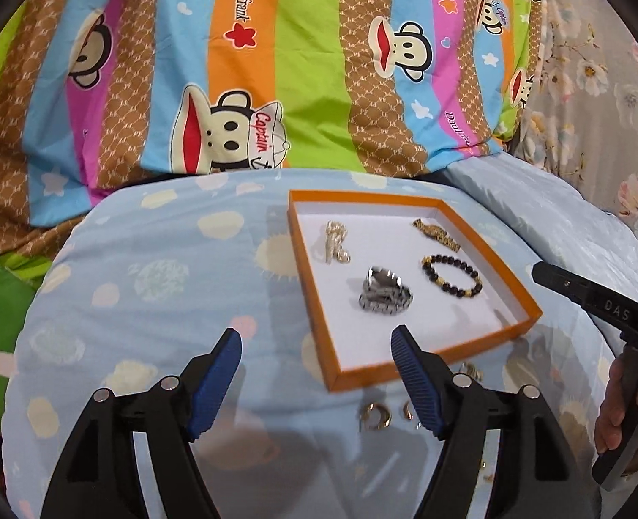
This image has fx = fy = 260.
How far does the spot at (427, 405) lie from the point of view of this shot, in inches? Reply in plain English.
Answer:
The depth is 2.8in.
Is the spot at (137, 304) nearer the camera than the spot at (480, 209) is?
Answer:
Yes
What margin of depth does the spot at (206, 130) have over the spot at (162, 375), in inches? Reply in plain English.
Answer:
The gap is 9.2in.
What's the distance to the spot at (197, 448) from the camera position, in inches? Reply in plain English.
Answer:
Around 4.1in.
How far does the camera sit from the spot at (304, 77), in inches? Reply in plain English.
Answer:
It's about 16.3in away.
Judging from the image, how far is the spot at (480, 209) from the spot at (162, 375), in inches? Reply in plain English.
Answer:
Somewhere around 20.1in.
